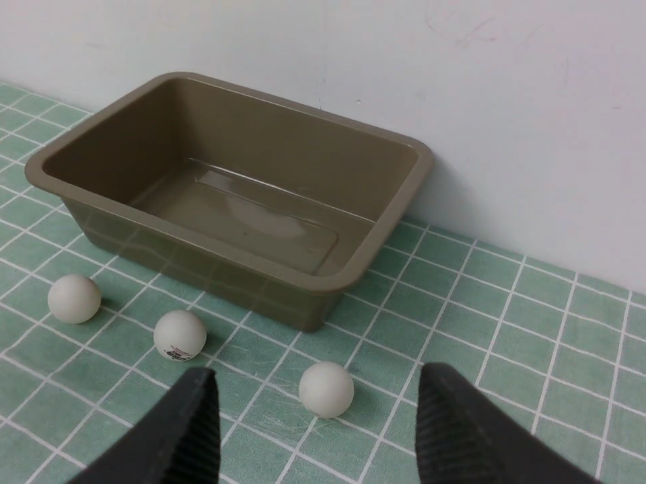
Is it more than 1m from the camera to pixel (460, 245)? no
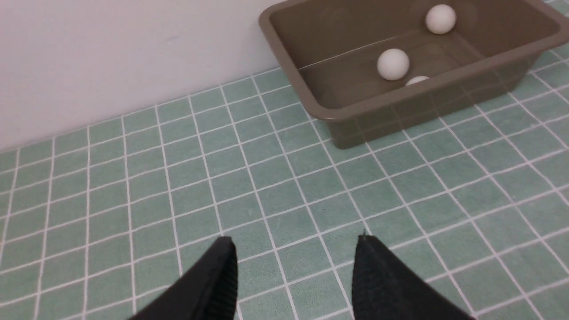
Is it more than 0.2m from the camera to pixel (325, 175)? yes
